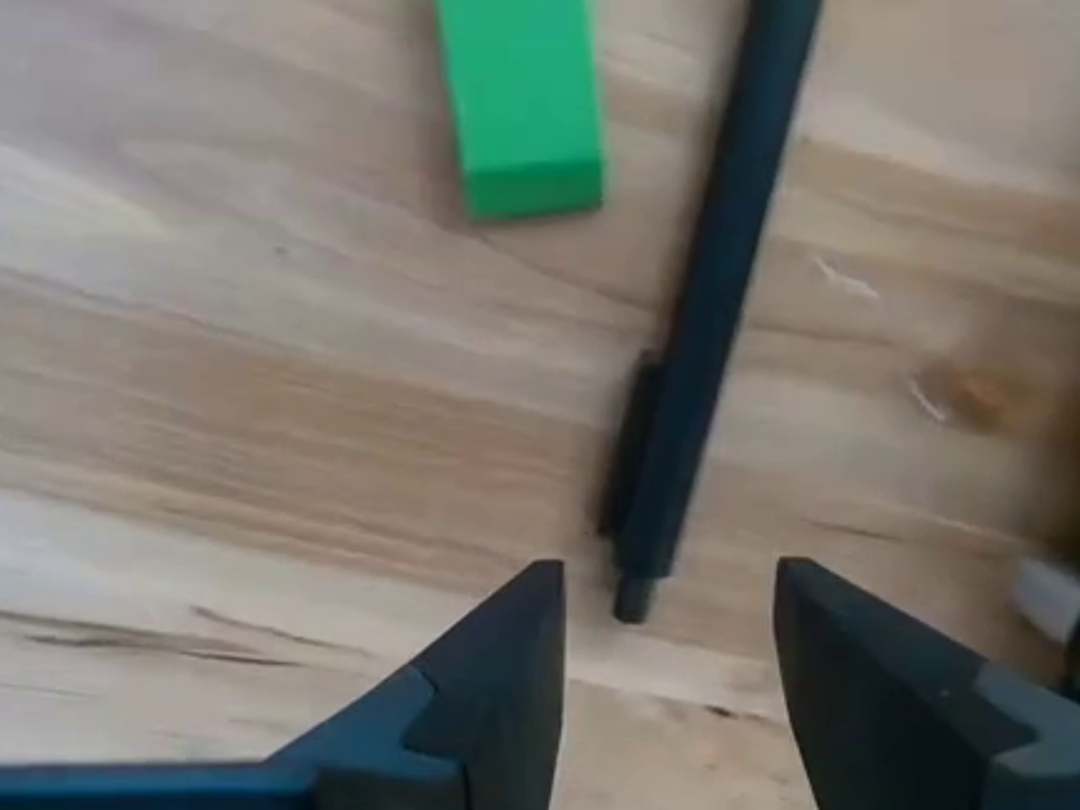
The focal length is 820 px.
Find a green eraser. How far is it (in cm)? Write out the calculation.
Pixel: (519, 41)
Edges: (455, 111), (597, 96)
Span in pixels = sqrt((597 - 455)^2 + (111 - 96)^2) = 143 px
Physical span ≈ 1.9 cm
Depth = focal length * physical span / span in pixels = 820 * 1.9 / 143 = 10.9 cm
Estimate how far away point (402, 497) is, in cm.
12.4
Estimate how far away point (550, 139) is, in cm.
10.8
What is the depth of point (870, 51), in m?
0.117
